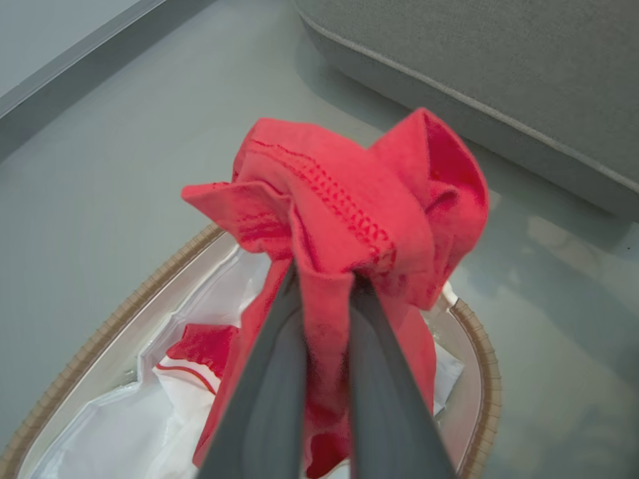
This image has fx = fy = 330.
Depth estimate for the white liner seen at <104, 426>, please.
roughly 22.4 centimeters
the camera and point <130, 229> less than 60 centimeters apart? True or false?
true
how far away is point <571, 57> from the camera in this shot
roughly 24.5 centimeters
